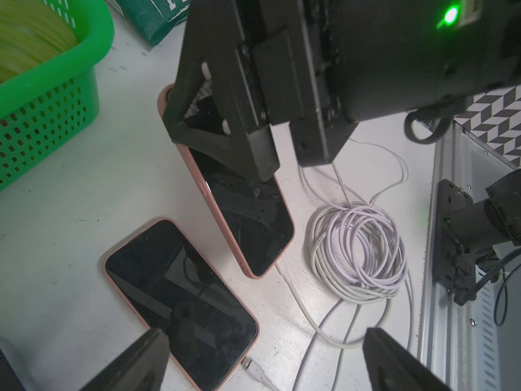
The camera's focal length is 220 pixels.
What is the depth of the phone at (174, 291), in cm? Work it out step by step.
Real span ≈ 14.8 cm
Edge pixels: (131, 239), (236, 366)
Span in pixels = √((236 - 131)² + (366 - 239)²) = 165 px
Depth = focal length · real span / span in pixels = 220 · 14.8 / 165 = 19.7 cm
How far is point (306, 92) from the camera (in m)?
0.077
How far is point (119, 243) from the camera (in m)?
0.215
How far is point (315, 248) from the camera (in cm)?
26.1
